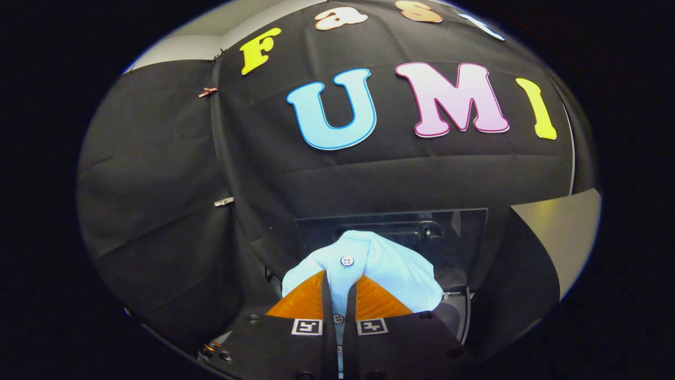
Operator: Is the gap between the camera and the light blue shirt located at (x=369, y=268) smaller than 31 cm?
Robot: yes
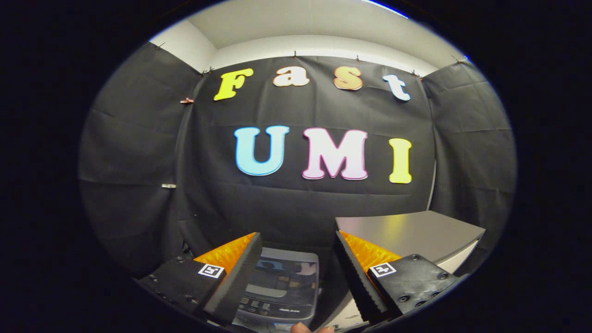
Operator: Is the gap between the camera and pixel (x=309, y=177) smaller than 200 cm?
Robot: yes
